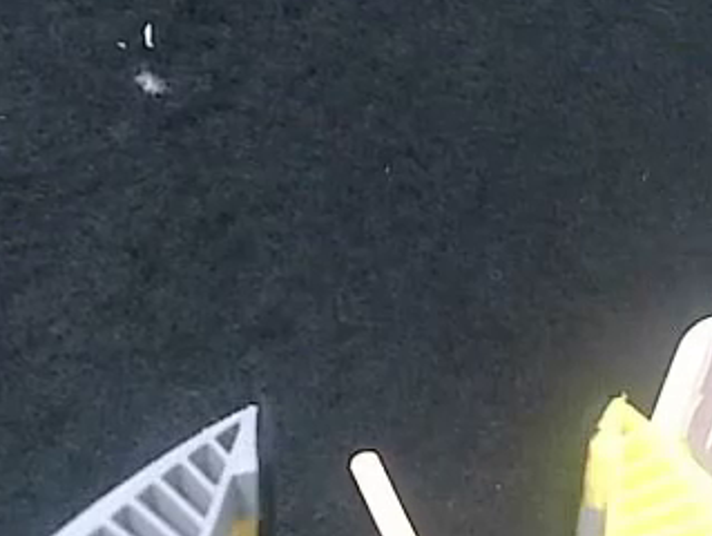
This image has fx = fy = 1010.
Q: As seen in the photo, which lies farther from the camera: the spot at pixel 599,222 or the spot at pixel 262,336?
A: the spot at pixel 599,222
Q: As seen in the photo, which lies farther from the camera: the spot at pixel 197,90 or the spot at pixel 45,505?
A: the spot at pixel 197,90
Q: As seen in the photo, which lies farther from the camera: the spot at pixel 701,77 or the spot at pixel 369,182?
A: the spot at pixel 701,77
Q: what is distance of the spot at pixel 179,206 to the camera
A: about 21.7 cm
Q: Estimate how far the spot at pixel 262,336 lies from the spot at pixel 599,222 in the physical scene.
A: about 8.9 cm
